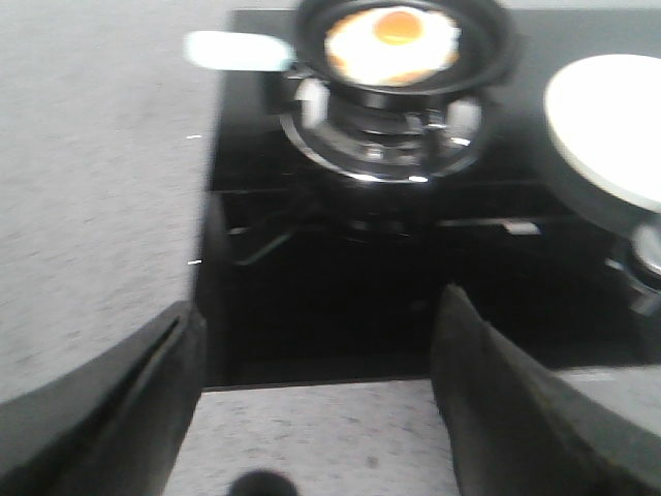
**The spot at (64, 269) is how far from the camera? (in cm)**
33.7 centimeters

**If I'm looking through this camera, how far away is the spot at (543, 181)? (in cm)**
39.3 centimeters

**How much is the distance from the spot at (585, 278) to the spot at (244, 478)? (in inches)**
9.6 inches

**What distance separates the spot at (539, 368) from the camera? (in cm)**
8.5 centimeters

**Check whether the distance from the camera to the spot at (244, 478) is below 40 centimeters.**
yes

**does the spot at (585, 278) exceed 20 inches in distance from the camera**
no

